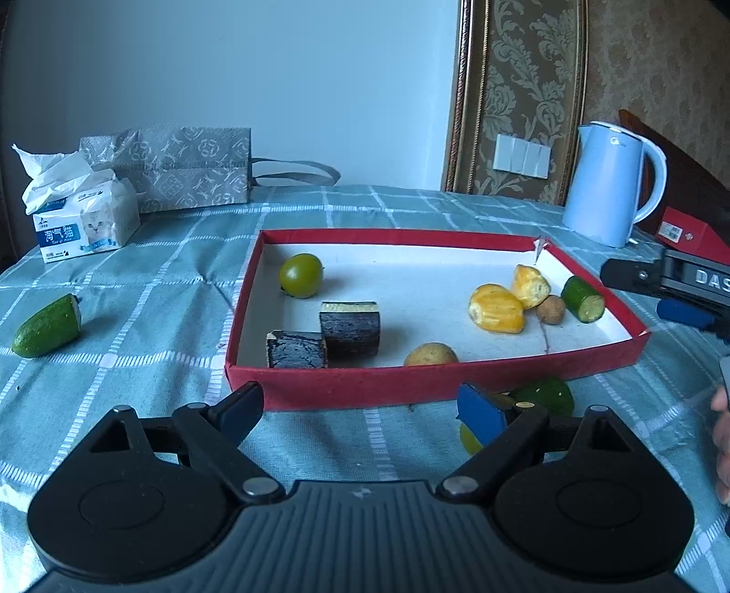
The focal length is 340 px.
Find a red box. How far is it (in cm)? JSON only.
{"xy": [347, 383], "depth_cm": 16.5}
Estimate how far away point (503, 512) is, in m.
0.05
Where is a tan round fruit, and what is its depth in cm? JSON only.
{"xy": [430, 355], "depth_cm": 18.3}
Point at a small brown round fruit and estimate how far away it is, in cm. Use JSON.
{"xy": [551, 309], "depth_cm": 25.9}
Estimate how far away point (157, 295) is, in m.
0.26
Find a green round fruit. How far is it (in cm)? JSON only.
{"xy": [301, 275], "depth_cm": 25.6}
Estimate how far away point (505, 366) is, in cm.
17.6
